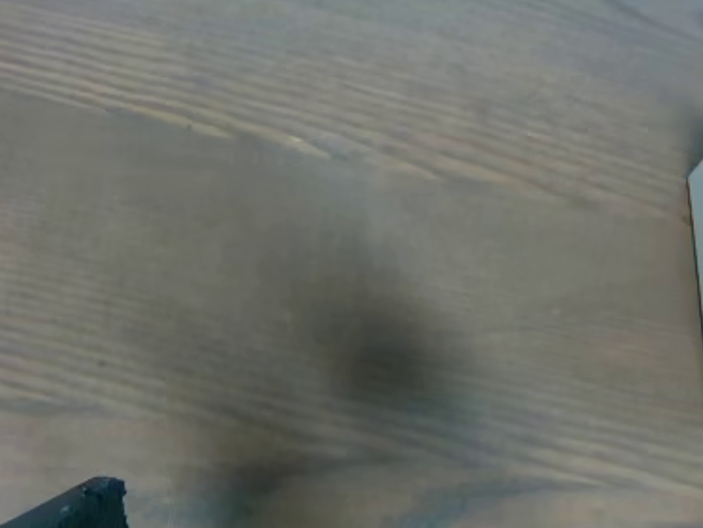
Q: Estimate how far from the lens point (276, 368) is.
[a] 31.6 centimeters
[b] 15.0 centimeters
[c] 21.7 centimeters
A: a
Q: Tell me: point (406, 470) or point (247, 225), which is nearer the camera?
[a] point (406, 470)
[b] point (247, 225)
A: a
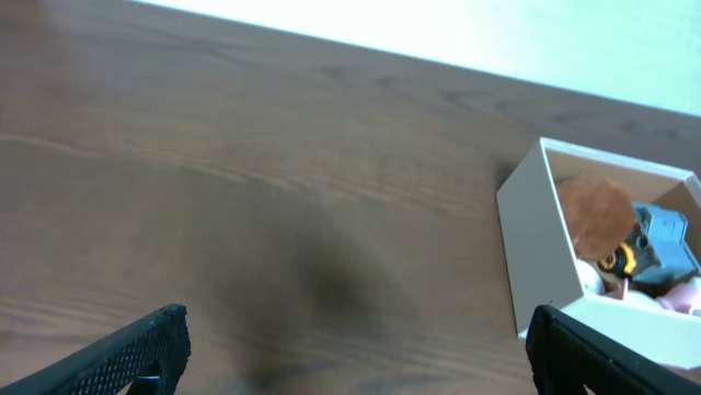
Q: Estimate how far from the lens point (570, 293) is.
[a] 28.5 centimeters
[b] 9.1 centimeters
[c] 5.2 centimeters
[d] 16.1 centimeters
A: a
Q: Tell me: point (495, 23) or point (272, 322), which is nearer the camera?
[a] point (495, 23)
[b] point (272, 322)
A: b
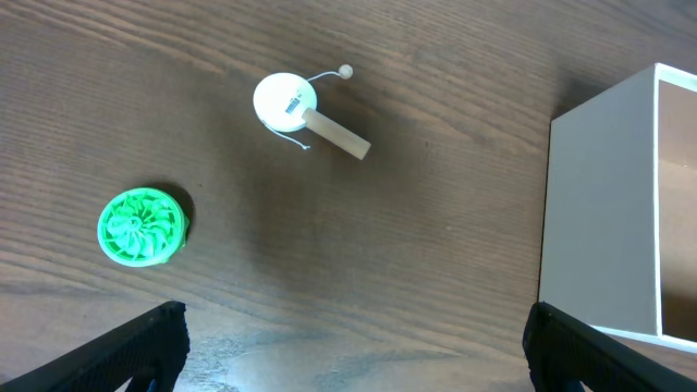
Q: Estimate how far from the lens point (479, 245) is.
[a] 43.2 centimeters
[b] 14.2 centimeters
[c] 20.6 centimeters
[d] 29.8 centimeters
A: d
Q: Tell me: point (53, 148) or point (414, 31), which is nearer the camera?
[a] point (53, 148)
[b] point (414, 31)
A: a
